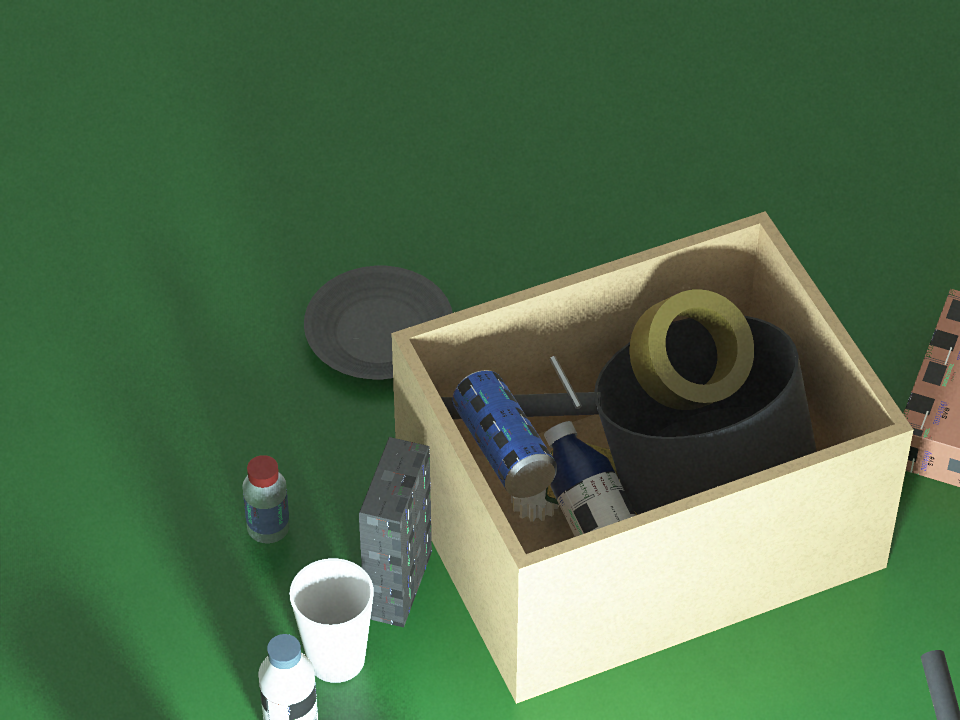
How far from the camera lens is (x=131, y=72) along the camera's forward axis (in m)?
3.17

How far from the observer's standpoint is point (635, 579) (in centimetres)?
254.6

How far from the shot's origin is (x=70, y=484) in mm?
2788

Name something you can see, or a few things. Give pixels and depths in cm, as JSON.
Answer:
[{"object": "bottle", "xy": [287, 682], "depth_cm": 250.9}, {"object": "box", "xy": [397, 529], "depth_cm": 255.4}]

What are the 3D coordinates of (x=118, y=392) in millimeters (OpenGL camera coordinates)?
(-376, -34, -2865)

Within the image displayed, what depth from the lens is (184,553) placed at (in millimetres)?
2733

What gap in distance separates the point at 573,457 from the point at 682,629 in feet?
0.64

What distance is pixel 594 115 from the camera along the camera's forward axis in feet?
10.25

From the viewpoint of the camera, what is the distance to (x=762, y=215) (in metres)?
2.73

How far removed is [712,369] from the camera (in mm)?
2759

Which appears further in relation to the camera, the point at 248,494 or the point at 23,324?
the point at 23,324

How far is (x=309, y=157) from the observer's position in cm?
308.1

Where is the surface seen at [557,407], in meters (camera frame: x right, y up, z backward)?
(0.075, -0.046, -2.662)

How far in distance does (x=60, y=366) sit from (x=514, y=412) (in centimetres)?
56.0

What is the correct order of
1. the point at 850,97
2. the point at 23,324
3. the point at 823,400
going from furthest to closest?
1. the point at 850,97
2. the point at 23,324
3. the point at 823,400

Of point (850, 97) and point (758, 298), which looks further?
point (850, 97)

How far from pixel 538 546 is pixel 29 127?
0.81m

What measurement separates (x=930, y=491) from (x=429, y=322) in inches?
21.68
